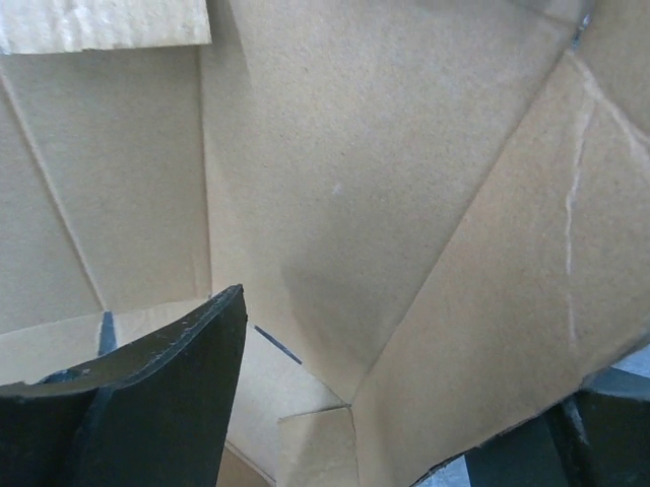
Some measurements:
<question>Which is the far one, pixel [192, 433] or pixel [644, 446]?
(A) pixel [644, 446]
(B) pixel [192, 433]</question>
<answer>B</answer>
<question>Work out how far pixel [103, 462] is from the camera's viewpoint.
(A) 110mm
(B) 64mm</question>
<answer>B</answer>
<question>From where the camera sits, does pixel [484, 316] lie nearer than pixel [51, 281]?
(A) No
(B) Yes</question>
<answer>B</answer>
